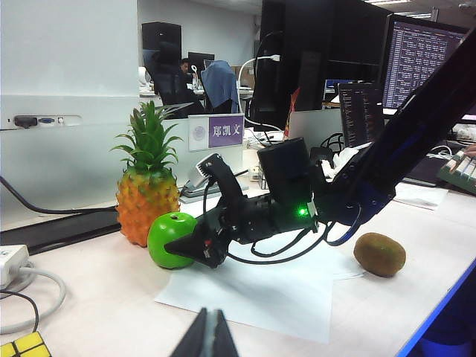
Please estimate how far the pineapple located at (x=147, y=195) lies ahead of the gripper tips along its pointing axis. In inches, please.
About 14 inches.

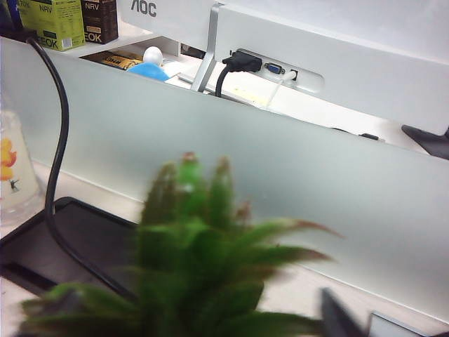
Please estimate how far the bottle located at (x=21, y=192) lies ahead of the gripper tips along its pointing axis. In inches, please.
About 8 inches.

